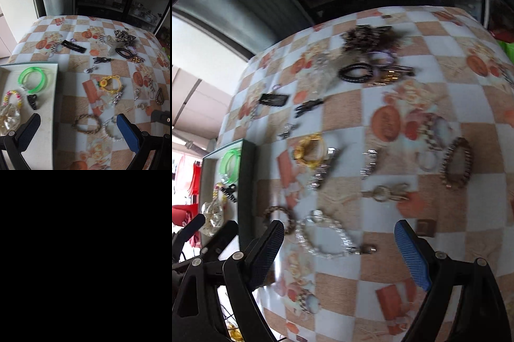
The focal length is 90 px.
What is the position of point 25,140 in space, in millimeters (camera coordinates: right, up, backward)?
(-54, -51, -60)

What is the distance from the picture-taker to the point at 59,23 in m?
0.348

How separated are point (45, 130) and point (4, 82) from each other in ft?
0.638

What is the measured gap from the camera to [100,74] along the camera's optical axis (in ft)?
0.814

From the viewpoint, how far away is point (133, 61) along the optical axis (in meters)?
0.284

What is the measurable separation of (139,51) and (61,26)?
354 mm

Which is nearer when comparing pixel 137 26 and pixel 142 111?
pixel 142 111

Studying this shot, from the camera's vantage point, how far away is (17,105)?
180mm

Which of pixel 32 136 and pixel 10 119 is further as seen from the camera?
pixel 10 119

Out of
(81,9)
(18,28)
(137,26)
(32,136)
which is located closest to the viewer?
(32,136)

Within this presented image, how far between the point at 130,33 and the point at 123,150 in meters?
0.490

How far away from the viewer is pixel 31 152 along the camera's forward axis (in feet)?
0.466

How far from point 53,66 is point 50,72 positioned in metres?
0.021

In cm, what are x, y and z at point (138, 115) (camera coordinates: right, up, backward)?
(14.6, -8.1, -20.9)

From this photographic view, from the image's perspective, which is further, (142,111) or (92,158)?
(142,111)

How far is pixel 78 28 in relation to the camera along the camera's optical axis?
33.7cm

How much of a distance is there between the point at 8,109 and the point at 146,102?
36.6 centimetres

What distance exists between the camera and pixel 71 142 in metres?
0.172

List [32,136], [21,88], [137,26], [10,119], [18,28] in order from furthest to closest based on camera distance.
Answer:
[137,26], [18,28], [21,88], [10,119], [32,136]

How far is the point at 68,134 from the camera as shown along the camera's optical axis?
17.9 centimetres

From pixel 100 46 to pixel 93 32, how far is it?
9.1 cm

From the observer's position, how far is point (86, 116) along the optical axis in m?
0.198

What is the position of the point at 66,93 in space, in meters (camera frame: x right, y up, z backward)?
(-0.044, -0.020, -0.218)
